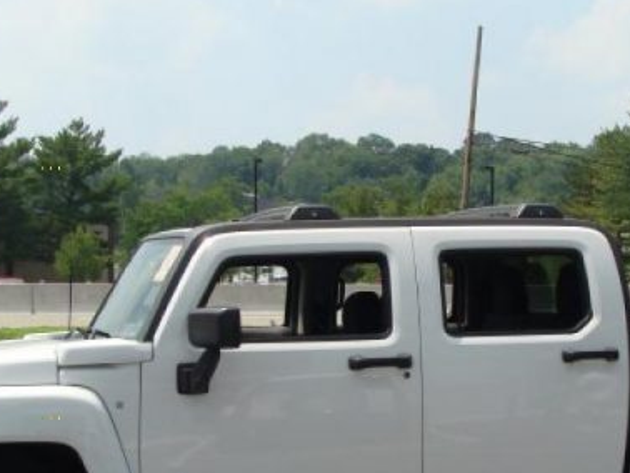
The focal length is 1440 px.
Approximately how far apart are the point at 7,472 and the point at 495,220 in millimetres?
2587

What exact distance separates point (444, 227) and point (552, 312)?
26.1 inches

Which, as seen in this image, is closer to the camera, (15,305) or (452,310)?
(452,310)

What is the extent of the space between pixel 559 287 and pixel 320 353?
127 cm

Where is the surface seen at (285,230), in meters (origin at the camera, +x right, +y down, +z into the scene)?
(-0.13, -0.03, 6.70)

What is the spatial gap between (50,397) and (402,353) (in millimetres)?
1567

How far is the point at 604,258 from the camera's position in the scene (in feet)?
22.7

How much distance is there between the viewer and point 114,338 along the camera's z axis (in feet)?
21.4

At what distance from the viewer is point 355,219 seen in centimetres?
684

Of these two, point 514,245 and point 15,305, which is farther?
point 15,305

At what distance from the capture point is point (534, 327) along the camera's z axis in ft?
22.3

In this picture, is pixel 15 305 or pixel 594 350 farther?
pixel 15 305

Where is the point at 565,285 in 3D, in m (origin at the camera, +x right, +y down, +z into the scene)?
(1.21, 0.24, 6.88)

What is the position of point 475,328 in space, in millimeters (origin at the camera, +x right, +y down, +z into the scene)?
(766, 439, 6796)

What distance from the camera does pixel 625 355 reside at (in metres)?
6.73

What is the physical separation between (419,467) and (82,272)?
184 feet

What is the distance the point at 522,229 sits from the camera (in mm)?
6947

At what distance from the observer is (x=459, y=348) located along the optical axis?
655 cm

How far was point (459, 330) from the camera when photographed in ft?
21.9

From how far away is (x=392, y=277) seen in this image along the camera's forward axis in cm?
663

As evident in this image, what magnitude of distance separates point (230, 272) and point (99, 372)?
2.57ft
